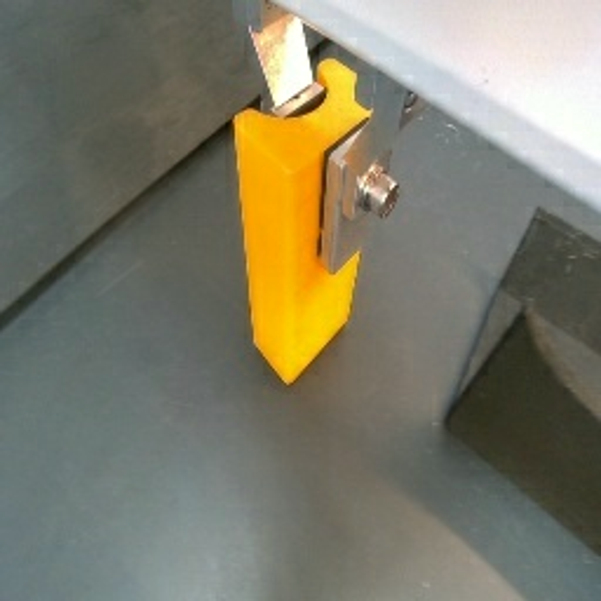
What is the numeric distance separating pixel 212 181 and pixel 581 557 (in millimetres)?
254

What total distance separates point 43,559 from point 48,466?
0.100 ft

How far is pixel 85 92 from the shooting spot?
218 mm

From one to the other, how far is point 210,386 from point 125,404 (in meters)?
0.042

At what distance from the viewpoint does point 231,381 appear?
0.626 feet

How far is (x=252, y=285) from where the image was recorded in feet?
0.562

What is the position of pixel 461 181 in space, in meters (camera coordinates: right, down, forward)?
(0.122, -0.066, 0.267)

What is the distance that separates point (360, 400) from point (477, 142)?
20.1 cm

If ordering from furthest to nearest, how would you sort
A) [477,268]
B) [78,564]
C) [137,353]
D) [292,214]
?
[477,268] → [137,353] → [78,564] → [292,214]

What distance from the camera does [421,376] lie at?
0.642 feet

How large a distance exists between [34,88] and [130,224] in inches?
2.88

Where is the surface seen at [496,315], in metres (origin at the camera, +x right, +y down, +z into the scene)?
(0.115, 0.005, 0.207)

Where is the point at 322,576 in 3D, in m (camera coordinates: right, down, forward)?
(0.012, 0.086, 0.153)

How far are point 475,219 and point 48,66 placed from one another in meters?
0.273

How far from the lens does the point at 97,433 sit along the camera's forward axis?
177 millimetres

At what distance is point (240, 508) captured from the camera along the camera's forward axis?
0.164 meters

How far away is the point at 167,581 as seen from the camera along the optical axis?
0.493ft

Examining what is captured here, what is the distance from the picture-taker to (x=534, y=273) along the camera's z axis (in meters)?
0.207

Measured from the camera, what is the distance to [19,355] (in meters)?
0.193

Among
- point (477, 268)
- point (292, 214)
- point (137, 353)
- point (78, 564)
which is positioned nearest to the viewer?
point (292, 214)

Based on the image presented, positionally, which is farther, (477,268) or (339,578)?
(477,268)

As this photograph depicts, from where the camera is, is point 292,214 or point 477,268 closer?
point 292,214

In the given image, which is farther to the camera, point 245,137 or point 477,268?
point 477,268
